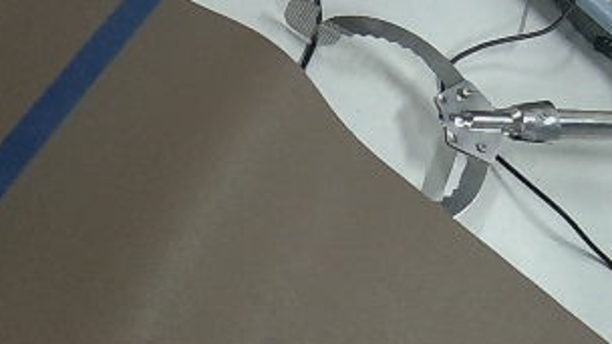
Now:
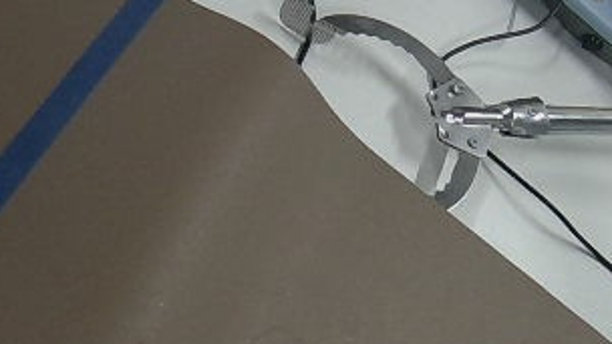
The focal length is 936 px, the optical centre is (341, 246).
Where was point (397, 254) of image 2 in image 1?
[400, 263]
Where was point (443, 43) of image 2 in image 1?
[453, 45]
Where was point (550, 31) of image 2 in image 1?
[562, 33]
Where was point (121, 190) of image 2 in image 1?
[113, 196]
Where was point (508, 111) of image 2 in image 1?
[518, 115]
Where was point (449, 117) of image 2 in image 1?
[458, 121]
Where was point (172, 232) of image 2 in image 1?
[165, 240]
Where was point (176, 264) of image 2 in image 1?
[169, 273]
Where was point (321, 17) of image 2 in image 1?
[327, 18]
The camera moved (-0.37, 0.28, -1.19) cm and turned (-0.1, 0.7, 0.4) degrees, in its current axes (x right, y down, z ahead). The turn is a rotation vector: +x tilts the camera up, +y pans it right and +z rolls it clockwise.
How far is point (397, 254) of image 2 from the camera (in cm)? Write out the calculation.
Match in image 1: (400, 263)
Lens distortion: small
Corrected for the turn = (400, 263) rotated by (0.1, -0.7, -0.4) degrees = (389, 261)
Shift in x = 389 − 397 = -8 px, too small to triangulate
Estimated depth ≈ 36.9 cm
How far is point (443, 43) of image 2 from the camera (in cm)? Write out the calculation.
Match in image 1: (453, 45)
Lens distortion: small
Corrected for the turn = (453, 45) rotated by (0.1, -0.7, -0.4) degrees = (440, 43)
Shift in x = 440 − 443 = -3 px, too small to triangulate
Estimated depth ≈ 62.0 cm
